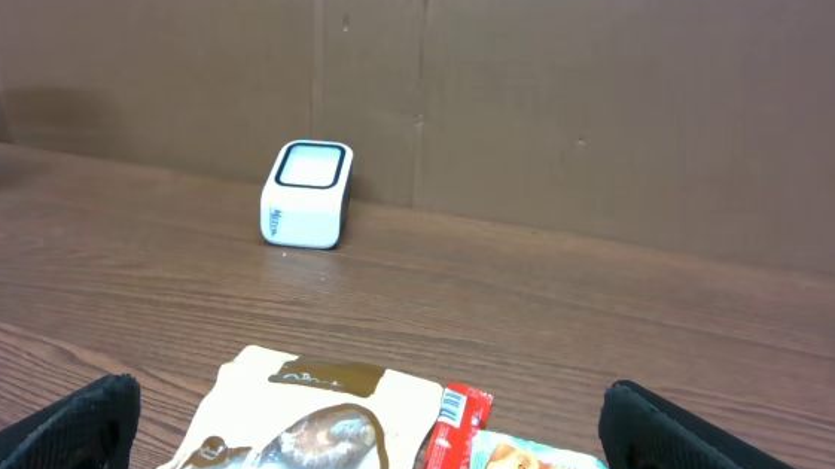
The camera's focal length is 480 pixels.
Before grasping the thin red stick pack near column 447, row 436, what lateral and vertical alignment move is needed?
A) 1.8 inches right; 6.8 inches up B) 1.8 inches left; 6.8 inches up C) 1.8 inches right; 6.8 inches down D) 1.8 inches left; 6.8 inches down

C) 1.8 inches right; 6.8 inches down

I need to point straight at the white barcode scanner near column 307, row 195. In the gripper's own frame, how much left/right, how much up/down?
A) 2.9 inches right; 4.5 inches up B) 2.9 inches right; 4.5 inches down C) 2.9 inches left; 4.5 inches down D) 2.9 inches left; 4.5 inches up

C) 2.9 inches left; 4.5 inches down

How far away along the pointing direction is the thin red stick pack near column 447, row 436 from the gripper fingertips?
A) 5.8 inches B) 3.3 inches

A) 5.8 inches

